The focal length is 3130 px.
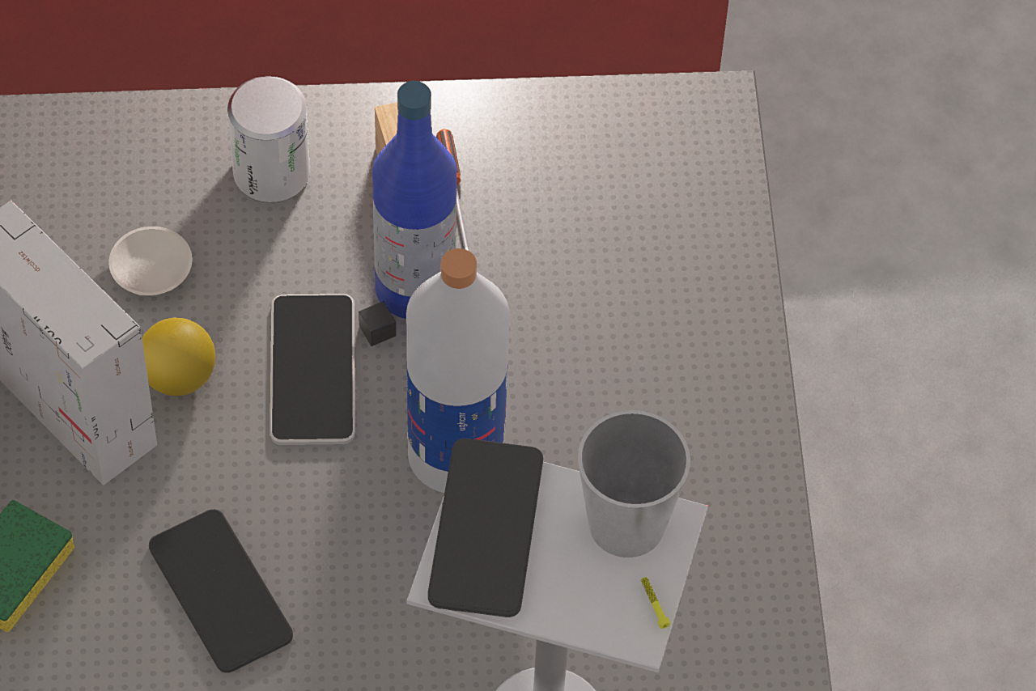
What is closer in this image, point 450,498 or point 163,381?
point 450,498

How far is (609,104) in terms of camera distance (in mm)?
3075

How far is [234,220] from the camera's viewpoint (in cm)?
299.0

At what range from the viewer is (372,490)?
2.835 metres

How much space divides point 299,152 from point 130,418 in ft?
1.084

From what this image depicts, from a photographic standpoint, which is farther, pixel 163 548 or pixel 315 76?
pixel 315 76

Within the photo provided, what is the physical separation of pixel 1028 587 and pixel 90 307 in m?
1.422

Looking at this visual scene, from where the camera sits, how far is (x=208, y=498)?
2827mm

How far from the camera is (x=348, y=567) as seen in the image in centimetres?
279.3

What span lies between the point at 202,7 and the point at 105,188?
388 millimetres

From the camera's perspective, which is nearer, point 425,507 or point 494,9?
point 425,507

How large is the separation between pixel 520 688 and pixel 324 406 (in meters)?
0.336

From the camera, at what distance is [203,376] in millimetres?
2848

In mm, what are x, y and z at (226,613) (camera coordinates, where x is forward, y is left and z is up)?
(2756, 257, -236)

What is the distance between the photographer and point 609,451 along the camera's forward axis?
7.972ft

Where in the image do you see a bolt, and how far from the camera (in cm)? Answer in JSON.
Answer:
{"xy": [655, 604], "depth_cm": 241.9}

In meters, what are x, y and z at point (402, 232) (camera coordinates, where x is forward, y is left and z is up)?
(2.814, 0.104, 0.102)

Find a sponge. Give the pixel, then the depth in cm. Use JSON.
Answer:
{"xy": [27, 558], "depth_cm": 275.9}

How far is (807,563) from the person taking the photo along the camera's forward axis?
9.207 feet
